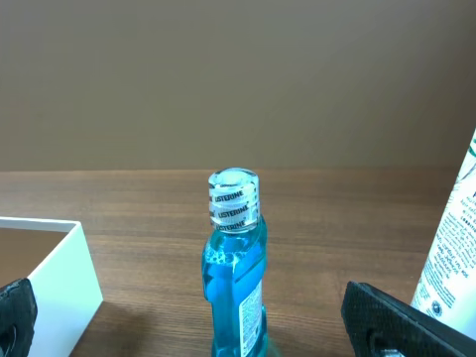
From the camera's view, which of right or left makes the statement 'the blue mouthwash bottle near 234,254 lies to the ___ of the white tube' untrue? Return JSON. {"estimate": "right"}
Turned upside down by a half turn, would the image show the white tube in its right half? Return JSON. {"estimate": "no"}
